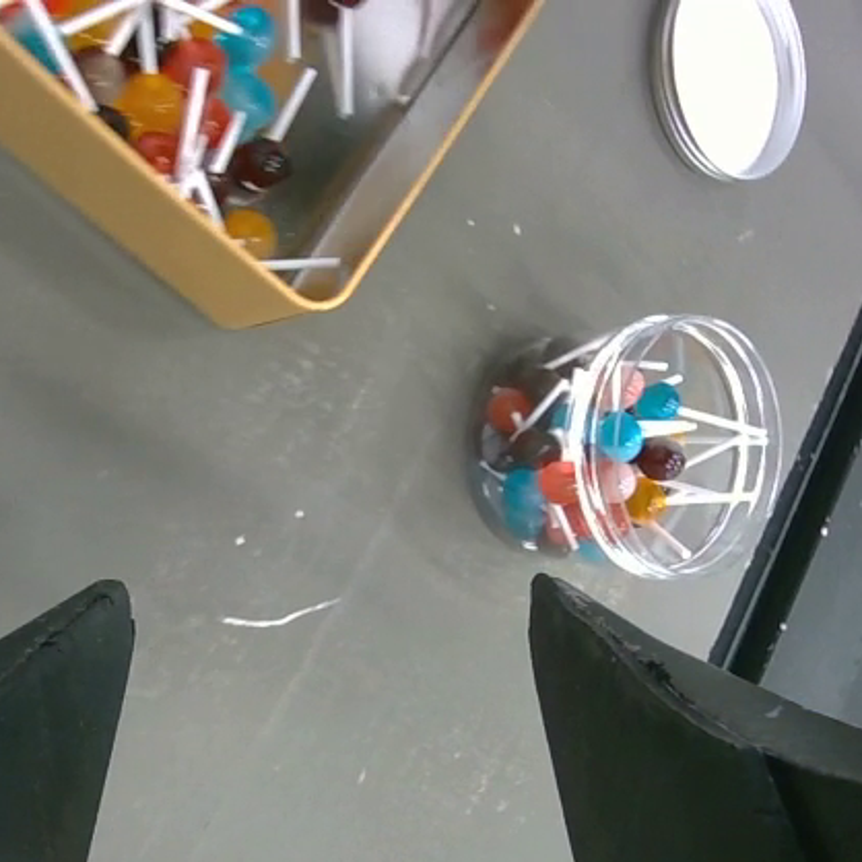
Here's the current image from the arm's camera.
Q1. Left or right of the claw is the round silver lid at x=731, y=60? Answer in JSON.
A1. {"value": "right"}

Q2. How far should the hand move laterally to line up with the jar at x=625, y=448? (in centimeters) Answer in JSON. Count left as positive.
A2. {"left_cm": -9.2}

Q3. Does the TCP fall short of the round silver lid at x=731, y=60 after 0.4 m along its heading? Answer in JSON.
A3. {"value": false}

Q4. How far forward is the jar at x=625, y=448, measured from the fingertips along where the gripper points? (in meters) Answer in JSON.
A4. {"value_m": 0.091}

